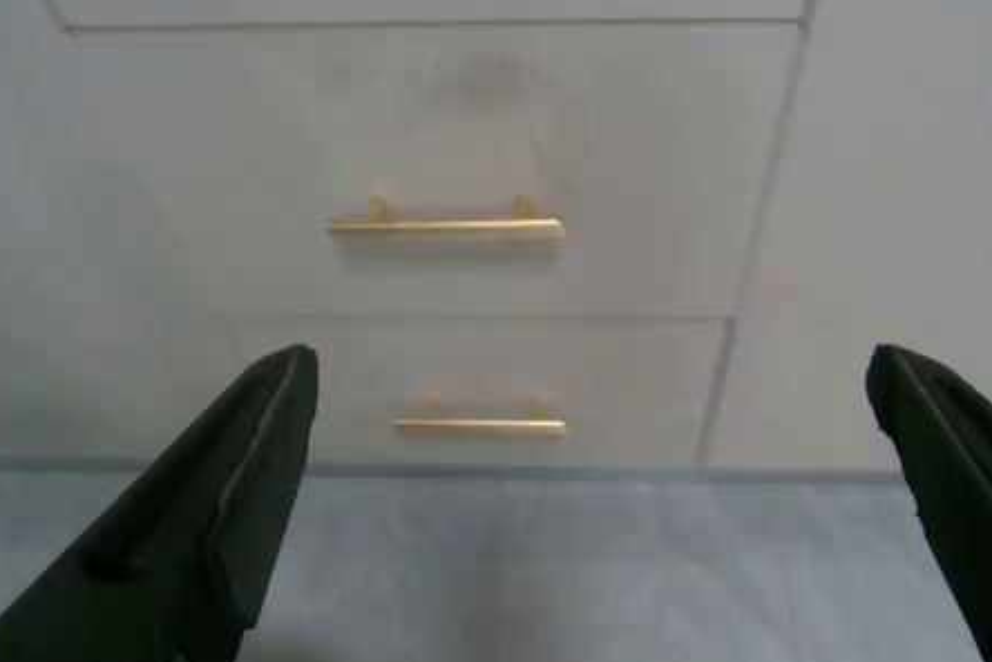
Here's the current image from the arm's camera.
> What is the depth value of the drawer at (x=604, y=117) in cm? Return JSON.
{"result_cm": 41.9}
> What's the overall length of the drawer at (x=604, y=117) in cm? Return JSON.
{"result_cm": 39.4}
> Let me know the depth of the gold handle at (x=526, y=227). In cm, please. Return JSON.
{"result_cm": 48.2}
